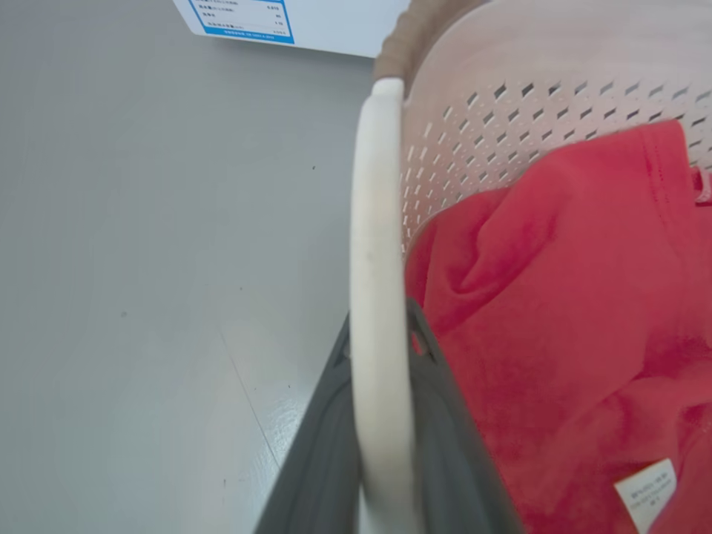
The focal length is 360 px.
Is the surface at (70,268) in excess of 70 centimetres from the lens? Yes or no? No
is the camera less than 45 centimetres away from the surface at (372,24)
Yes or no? Yes
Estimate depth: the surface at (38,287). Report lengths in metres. 0.278
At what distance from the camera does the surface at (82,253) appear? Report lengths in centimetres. 27.4
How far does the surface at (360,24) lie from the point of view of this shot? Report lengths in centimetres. 23.3
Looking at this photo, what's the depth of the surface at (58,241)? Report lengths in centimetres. 27.8
